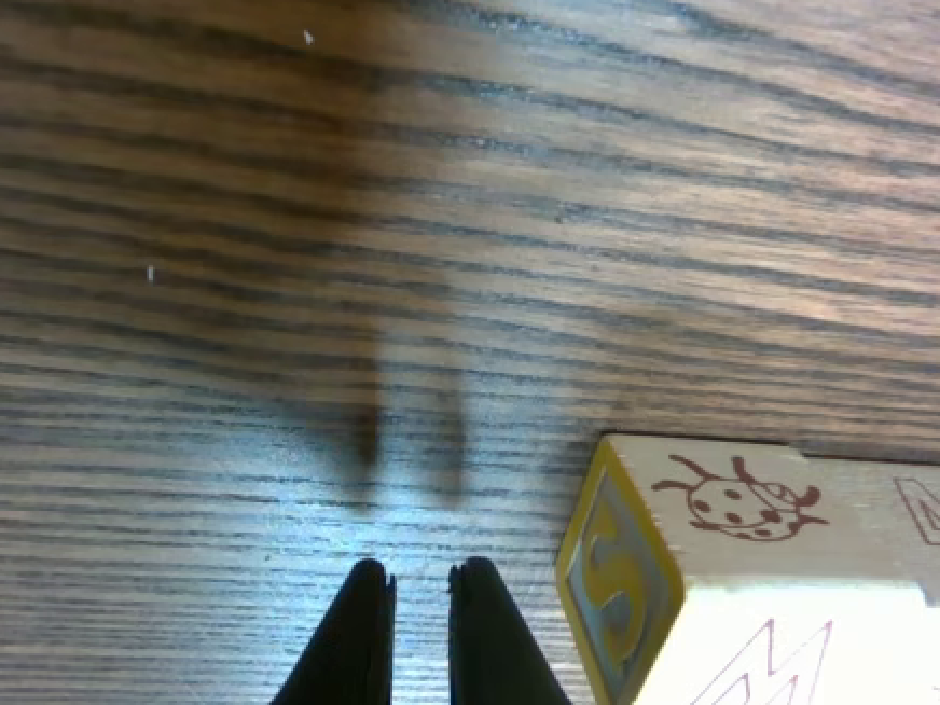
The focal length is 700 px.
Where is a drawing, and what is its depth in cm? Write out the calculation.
Location: (747, 507)
Endpoints: (668, 480), (804, 513)
Apparent size = √((804 − 668)² + (513 − 480)²) = 140 px
Physical size ≈ 1.7 cm
Depth = focal length × physical size / apparent size = 700 × 1.7 / 140 = 8.5 cm
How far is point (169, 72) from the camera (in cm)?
7.2
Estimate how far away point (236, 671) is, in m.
0.121
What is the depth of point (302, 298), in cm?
8.6
